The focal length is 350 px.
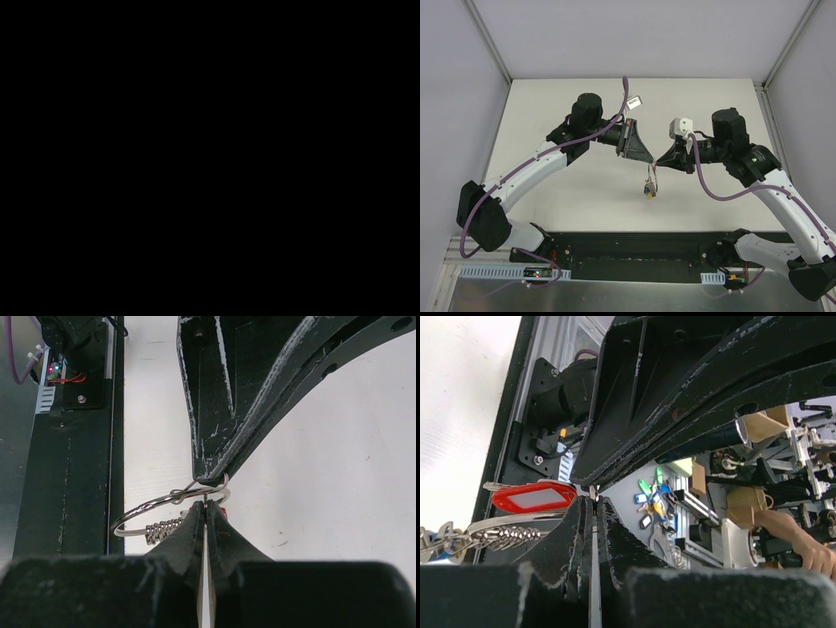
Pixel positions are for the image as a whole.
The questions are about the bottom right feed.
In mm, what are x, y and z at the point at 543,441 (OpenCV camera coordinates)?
(-130, -46, 522)

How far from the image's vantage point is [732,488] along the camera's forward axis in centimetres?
376.5

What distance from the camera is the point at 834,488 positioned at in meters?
3.745

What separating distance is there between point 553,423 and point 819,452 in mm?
3849

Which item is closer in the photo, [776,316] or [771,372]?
[776,316]

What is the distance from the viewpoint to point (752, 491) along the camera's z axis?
142.73 inches

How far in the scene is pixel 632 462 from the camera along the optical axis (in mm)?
157

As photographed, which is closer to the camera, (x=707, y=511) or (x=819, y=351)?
(x=819, y=351)

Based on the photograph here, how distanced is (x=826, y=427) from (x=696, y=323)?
14.401 ft

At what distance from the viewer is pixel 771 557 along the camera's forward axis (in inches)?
41.50

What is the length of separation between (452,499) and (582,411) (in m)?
0.200

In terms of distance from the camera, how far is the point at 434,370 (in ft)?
1.318

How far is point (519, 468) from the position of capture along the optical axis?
1.588ft

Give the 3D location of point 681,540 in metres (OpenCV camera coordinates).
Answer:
(0.125, 0.162, 0.844)

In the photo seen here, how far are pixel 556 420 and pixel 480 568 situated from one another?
49.9 cm

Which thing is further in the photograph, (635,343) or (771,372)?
(635,343)

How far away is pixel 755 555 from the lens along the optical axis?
1064 millimetres
